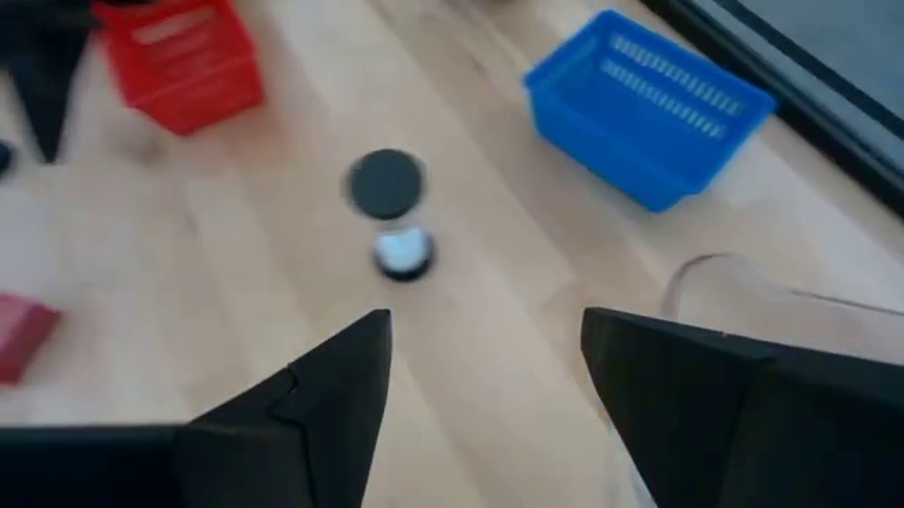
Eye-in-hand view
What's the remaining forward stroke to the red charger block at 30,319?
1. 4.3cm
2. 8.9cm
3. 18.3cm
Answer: 3. 18.3cm
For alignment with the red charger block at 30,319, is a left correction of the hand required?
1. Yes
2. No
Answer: 1. Yes
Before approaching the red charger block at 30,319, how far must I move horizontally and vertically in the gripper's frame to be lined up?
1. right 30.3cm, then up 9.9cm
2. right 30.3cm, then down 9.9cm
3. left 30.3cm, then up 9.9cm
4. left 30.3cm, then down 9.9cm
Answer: 4. left 30.3cm, then down 9.9cm
